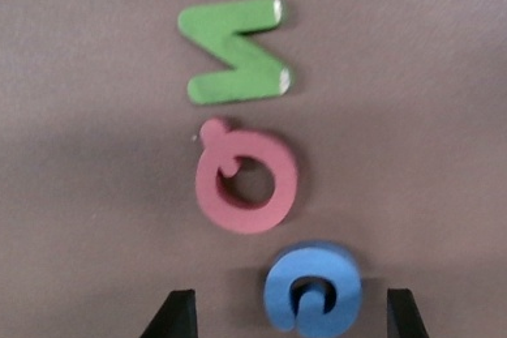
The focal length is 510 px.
(1) For my lab report, what is the width of the red-pink letter seen at (226, 145)? Give it in cm. Format: JSON
Solution: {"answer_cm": 3.1}
(2) For this image, determine the depth of the red-pink letter seen at (226, 145). Give it in cm. Format: JSON
Solution: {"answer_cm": 15.5}
